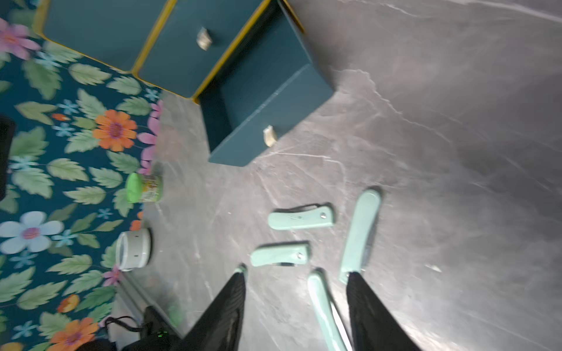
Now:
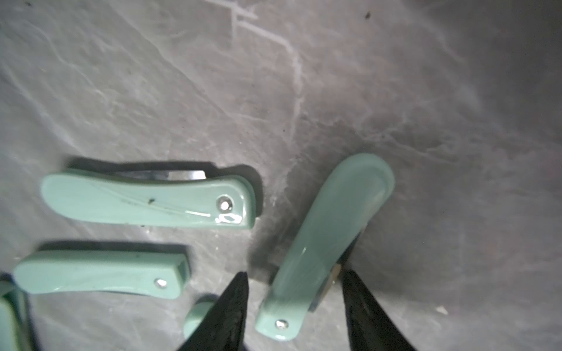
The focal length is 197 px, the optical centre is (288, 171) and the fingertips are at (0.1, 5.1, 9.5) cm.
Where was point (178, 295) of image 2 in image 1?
[305, 262]
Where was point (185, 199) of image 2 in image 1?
[310, 215]
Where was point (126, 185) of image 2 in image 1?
[292, 213]
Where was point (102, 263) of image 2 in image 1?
[280, 248]
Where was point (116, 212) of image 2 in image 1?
[288, 223]
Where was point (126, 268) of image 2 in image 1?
[287, 248]
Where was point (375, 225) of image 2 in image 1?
[383, 220]
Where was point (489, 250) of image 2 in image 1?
[442, 226]
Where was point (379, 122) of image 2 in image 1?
[373, 179]
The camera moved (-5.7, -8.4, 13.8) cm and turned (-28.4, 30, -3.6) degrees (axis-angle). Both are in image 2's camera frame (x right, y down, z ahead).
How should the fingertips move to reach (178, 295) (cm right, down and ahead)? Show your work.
In image 1: (305, 262)
Lens distortion: small
Corrected for the turn = (305, 262) rotated by (28.4, -30, 3.6) degrees = (194, 157)
Shift in y = 157 - 295 = -138 px
Pixels from centre = 157 - 171 = -14 px
Depth = (focal length * move down - pixels from centre * move ahead) / shift = (197 * (-8.4) - (-14) * 13.8) / (-138) = (-1654.8 - (-193.2)) / (-138) = -1461.6 / (-138) = 10.6 cm
Right of the camera ~ -6.0 cm
Down from the camera ~ 6.2 cm
From the fingertips = (right, down, depth) - fingertips = (-6.0, 6.2, 10.6) - (0.1, 5.1, 9.5) = (-6.1, 1.1, 1.1) cm
Between the fingers? no
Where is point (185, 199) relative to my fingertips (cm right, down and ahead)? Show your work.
In image 1: (310, 215)
Lens distortion: small
Corrected for the turn = (310, 215) rotated by (28.4, -30, 3.6) degrees = (199, 110)
Shift in y = 110 - 199 = -89 px
Pixels from centre = 110 - 171 = -61 px
Depth = (focal length * move down - pixels from centre * move ahead) / shift = (197 * (-8.4) - (-61) * 13.8) / (-89) = (-1654.8 - (-841.8)) / (-89) = -813 / (-89) = 9.1 cm
Right of the camera = (x - centre x) * depth / focal length = (185 - 288) * 9.1 / 197 = -4.8 cm
Down from the camera = (y - centre y) * depth / focal length = (199 - 171) * 9.1 / 197 = 1.3 cm
From the fingertips = (right, down, depth) - fingertips = (-4.8, 1.3, 9.1) - (0.1, 5.1, 9.5) = (-4.9, -3.8, -0.4) cm
Between the fingers? no
